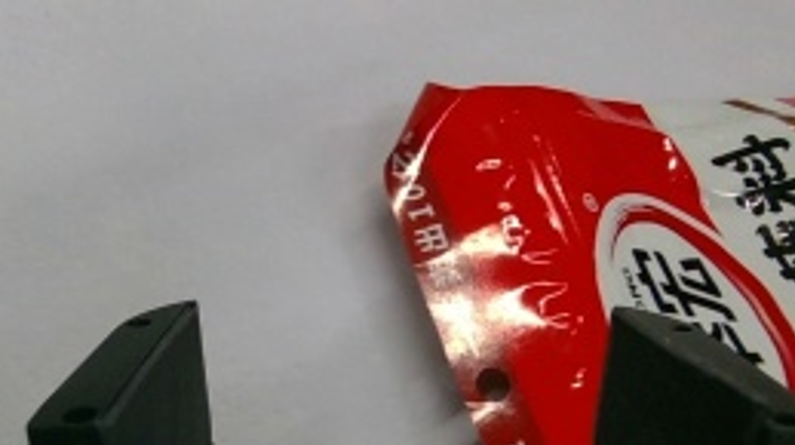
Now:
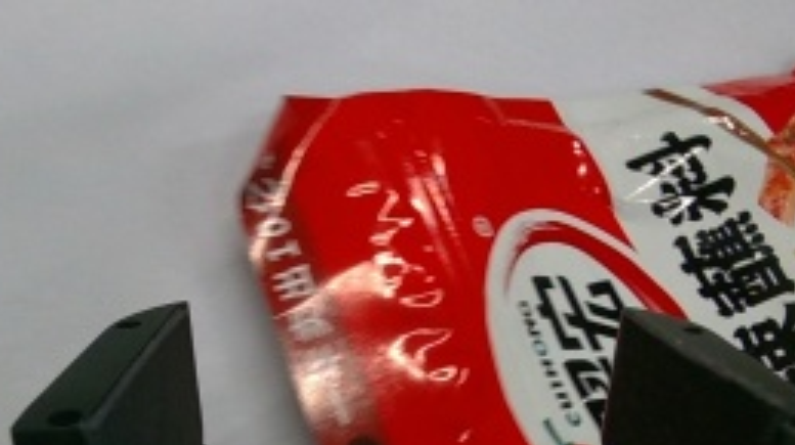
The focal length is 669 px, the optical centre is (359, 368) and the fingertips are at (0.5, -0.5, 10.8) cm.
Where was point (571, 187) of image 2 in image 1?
[662, 178]
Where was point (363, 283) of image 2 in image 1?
[490, 242]
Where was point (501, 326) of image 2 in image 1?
[609, 286]
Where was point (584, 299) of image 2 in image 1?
[677, 272]
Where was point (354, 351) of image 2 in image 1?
[484, 297]
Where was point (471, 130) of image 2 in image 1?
[576, 123]
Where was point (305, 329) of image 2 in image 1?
[441, 277]
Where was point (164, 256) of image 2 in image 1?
[309, 218]
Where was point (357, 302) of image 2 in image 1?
[485, 257]
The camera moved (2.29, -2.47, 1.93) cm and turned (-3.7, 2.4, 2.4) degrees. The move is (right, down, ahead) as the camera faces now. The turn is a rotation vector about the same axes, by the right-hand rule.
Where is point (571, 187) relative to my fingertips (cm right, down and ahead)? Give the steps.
In image 1: (662, 178)
Lens distortion: small
Corrected for the turn = (662, 178) rotated by (3.7, -2.4, -2.4) degrees = (626, 122)
Parallax in y = 122 - 187 = -65 px
Pixels from centre = 122 - 368 = -246 px
Depth = (focal length * move down - pixels from centre * move ahead) / parallax = (669 * (-2.47) - (-246) * 1.93) / (-65) = (-1652.43 - (-474.78)) / (-65) = -1177.65 / (-65) = 18.1 cm
Right of the camera = (x - centre x) * depth / focal length = (571 - 359) * 18.1 / 669 = 5.7 cm
Down from the camera = (y - centre y) * depth / focal length = (187 - 368) * 18.1 / 669 = -4.9 cm
Offset = (right, down, depth) - fingertips = (5.7, -4.9, 18.1) - (0.5, -0.5, 10.8) = (5.2, -4.4, 7.3) cm
Would the fingertips close on that exact spot? no
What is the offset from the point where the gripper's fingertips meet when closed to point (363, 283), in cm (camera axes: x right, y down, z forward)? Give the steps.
In image 1: (490, 242)
Lens distortion: small
Corrected for the turn = (490, 242) rotated by (3.7, -2.4, -2.4) degrees = (456, 193)
Parallax in x = 456 - 363 = 93 px
Pixels from centre = 456 - 359 = 97 px
Depth = (focal length * move right - pixels from centre * move ahead) / parallax = (669 * 2.29 - 97 * 1.93) / 93 = (1532.01 - 187.21) / 93 = 1344.8 / 93 = 14.5 cm
Right of the camera = (x - centre x) * depth / focal length = (363 - 359) * 14.5 / 669 = 0.1 cm
Down from the camera = (y - centre y) * depth / focal length = (283 - 368) * 14.5 / 669 = -1.8 cm
Offset = (right, down, depth) - fingertips = (0.1, -1.8, 14.5) - (0.5, -0.5, 10.8) = (-0.4, -1.3, 3.7) cm
Would the fingertips close on that exact spot? no
